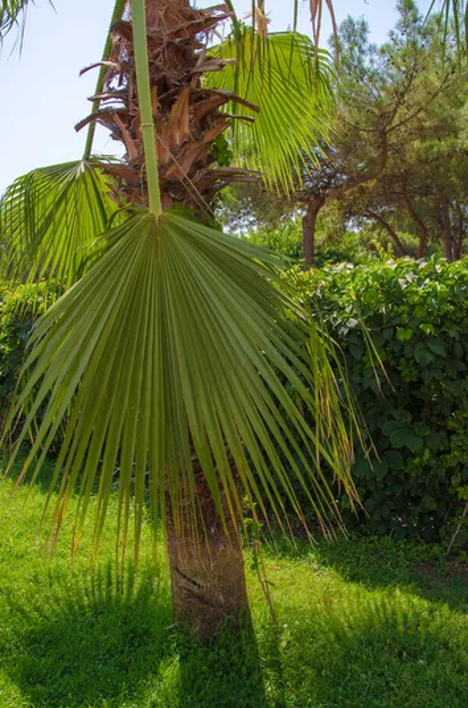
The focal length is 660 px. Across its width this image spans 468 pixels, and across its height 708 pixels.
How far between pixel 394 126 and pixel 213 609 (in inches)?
534

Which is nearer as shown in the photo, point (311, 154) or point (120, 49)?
point (120, 49)

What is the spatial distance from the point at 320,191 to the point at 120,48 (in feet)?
47.8

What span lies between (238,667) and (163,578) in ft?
3.22

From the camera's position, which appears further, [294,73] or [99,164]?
[294,73]

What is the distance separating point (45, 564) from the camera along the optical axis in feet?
13.2

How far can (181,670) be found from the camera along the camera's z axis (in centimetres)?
293

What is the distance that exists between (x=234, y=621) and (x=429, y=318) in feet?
6.97

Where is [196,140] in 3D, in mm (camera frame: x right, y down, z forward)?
(-160, -902, 2771)

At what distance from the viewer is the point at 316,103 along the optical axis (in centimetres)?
408

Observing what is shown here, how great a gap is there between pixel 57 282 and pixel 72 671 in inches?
73.9

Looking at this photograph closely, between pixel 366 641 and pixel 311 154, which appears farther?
pixel 311 154

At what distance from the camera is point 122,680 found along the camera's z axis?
2.89 meters

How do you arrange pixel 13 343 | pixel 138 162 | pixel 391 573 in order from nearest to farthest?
pixel 138 162
pixel 391 573
pixel 13 343

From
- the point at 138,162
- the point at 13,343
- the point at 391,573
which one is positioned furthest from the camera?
the point at 13,343

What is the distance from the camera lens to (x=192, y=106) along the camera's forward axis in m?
2.77

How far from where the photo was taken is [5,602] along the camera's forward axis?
3.59 meters

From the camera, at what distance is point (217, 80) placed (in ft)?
13.8

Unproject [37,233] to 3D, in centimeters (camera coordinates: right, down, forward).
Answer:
(-94, -58, 315)

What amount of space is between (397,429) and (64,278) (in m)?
2.26

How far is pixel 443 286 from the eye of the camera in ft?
13.1

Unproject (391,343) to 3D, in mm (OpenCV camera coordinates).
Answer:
(1016, -69, 4229)

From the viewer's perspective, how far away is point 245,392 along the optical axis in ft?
6.29
